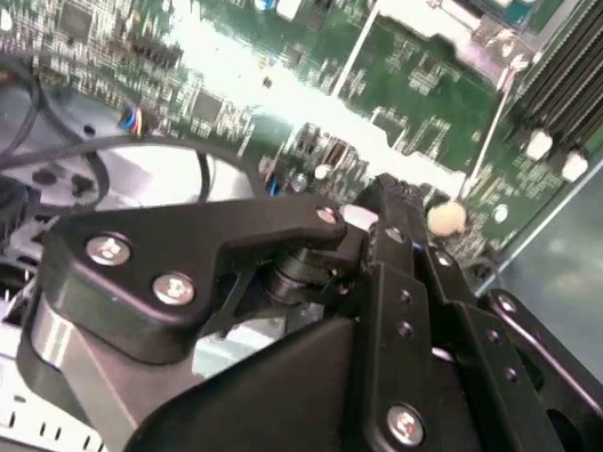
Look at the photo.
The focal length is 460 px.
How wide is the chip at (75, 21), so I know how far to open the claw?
1.2 centimetres
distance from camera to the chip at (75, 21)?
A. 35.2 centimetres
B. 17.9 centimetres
B
